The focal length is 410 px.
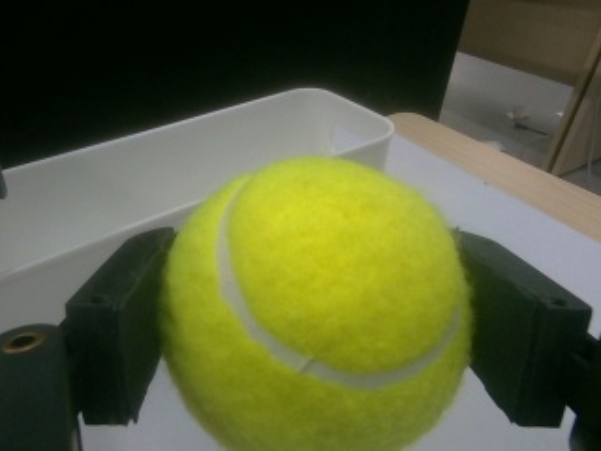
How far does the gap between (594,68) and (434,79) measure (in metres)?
0.557

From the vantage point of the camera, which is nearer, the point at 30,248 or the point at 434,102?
the point at 30,248

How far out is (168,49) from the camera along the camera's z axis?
0.921 metres

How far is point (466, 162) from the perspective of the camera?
45.9cm

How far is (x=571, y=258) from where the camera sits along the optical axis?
12.14 inches

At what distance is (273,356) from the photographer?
67mm

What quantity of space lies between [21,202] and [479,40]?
1850mm

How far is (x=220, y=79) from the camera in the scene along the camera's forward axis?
103.1 centimetres

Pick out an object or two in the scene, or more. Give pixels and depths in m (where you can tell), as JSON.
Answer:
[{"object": "long white bin", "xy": [107, 226]}, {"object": "yellow tennis ball", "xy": [314, 301], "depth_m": 0.067}]

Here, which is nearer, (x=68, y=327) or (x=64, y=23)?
(x=68, y=327)

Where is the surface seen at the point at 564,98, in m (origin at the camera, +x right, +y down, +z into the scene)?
(1.390, -0.672, 2.256)

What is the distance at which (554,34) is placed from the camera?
1466 millimetres

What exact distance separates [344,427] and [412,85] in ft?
4.468

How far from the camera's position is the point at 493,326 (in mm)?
82

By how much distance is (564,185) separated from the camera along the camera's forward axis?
42.7 centimetres

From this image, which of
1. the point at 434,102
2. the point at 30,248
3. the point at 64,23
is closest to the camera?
the point at 30,248

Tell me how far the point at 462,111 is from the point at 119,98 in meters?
1.780

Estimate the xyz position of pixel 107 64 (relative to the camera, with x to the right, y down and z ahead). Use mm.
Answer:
(-428, -357, 873)
